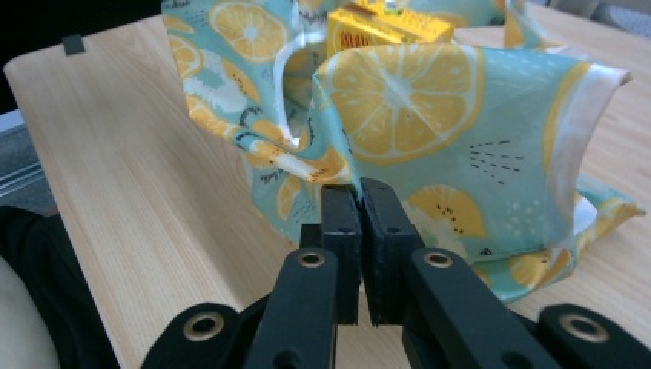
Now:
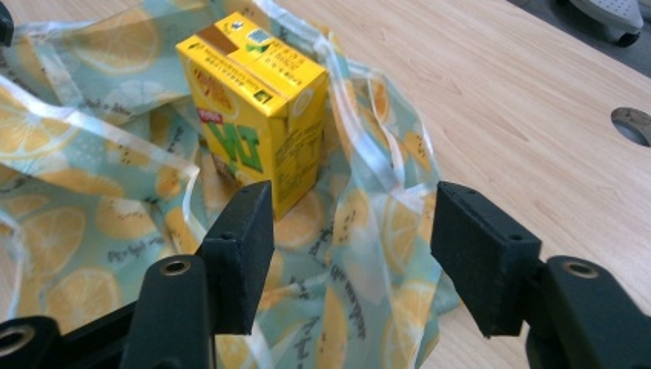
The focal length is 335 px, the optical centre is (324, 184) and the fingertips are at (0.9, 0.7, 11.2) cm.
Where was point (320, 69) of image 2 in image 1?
[447, 25]
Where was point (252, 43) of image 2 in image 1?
[389, 10]
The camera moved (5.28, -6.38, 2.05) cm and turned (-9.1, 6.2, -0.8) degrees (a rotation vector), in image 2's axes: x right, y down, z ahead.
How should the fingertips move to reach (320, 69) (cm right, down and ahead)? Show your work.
Same point in image 1: (447, 25)
Lens distortion: small
With the camera's turn undone = (447, 25) rotated by (9.1, -6.2, 0.8) degrees = (419, -37)
Shift in y = -37 - 69 = -106 px
Pixels from centre = -37 - 184 = -221 px
Depth = (focal length * move down - pixels from centre * move ahead) / shift = (335 * (-6.38) - (-221) * 2.05) / (-106) = (-2137.3 - (-453.05)) / (-106) = -1684.25 / (-106) = 15.9 cm
Right of the camera = (x - centre x) * depth / focal length = (320 - 324) * 15.9 / 335 = -0.2 cm
Down from the camera = (y - centre y) * depth / focal length = (69 - 184) * 15.9 / 335 = -5.5 cm
From the fingertips = (right, down, depth) - fingertips = (-0.2, -5.5, 15.9) - (0.9, 0.7, 11.2) = (-1.1, -6.2, 4.7) cm
Between the fingers? no
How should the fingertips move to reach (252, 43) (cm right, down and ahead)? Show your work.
Same point in image 1: (389, 10)
Lens distortion: small
With the camera's turn undone = (389, 10) rotated by (9.1, -6.2, 0.8) degrees = (360, -60)
Shift in x = 360 - 252 = 108 px
Pixels from centre = 360 - 324 = 36 px
Depth = (focal length * move right - pixels from centre * move ahead) / shift = (335 * 5.28 - 36 * 2.05) / 108 = (1768.8 - 73.8) / 108 = 1695 / 108 = 15.7 cm
Right of the camera = (x - centre x) * depth / focal length = (252 - 324) * 15.7 / 335 = -3.4 cm
Down from the camera = (y - centre y) * depth / focal length = (43 - 184) * 15.7 / 335 = -6.6 cm
From the fingertips = (right, down, depth) - fingertips = (-3.4, -6.6, 15.7) - (0.9, 0.7, 11.2) = (-4.3, -7.3, 4.5) cm
Between the fingers? no
